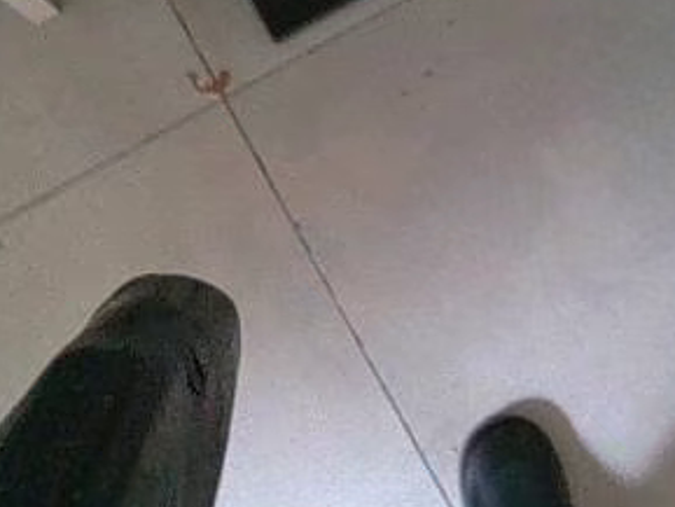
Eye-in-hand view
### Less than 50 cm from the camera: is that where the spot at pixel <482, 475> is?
nope

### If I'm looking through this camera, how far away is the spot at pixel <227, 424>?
Somewhere near 10.2 cm.

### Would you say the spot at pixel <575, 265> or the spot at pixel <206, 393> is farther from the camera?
Looks like the spot at pixel <575, 265>.

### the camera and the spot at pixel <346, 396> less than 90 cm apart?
yep

